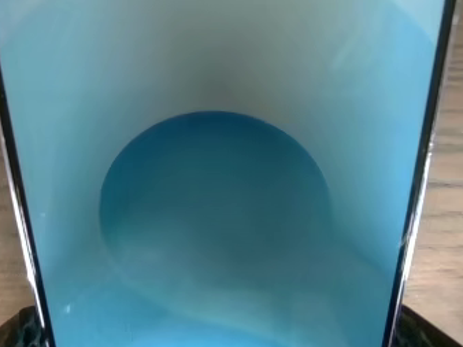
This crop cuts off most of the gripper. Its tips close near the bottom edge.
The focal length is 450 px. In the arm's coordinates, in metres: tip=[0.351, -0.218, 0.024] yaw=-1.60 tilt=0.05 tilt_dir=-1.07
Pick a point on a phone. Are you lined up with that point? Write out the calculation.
Phone: pixel (218, 56)
Where the gripper would land: (217, 330)
Error right in the picture ≈ 0.000 m
Error up in the picture ≈ 0.058 m
Picture right, in the arm's axes = (cos(yaw), sin(yaw)) = (cos(-1.60), sin(-1.60)) = (-0.029, -1.000)
Picture up, in the arm's axes = (-sin(yaw), cos(yaw)) = (1.000, -0.029)
Move = error right × picture right + error up × picture up = 0.000 × (-0.029, -1.000) + 0.058 × (1.000, -0.029) = (0.058, -0.002) m
New position = tip + move = (0.351, -0.218) + (0.058, -0.002) = (0.409, -0.220) m
Length of the move = √(0.058² + (-0.002)²) = 0.058 m
Lined up (within 0.02 m)? 0.058 ≥ 0.02, so no
